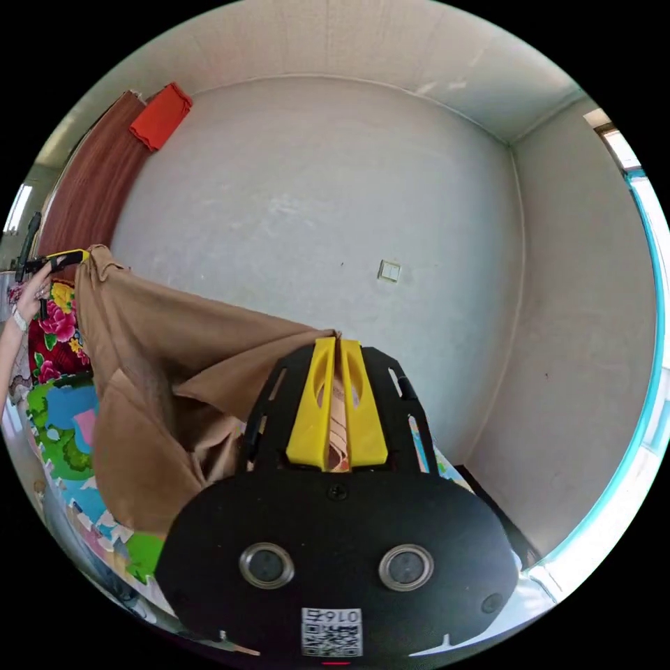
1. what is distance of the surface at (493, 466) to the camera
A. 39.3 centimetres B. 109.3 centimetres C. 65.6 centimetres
B
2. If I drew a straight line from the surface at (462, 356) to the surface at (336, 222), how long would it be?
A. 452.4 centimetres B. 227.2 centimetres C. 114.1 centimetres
C
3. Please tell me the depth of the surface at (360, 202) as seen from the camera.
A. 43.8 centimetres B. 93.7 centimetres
B
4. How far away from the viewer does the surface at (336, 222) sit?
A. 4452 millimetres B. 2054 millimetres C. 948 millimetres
C
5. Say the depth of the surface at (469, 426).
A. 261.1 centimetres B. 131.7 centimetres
B
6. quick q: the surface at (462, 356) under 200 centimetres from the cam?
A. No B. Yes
B
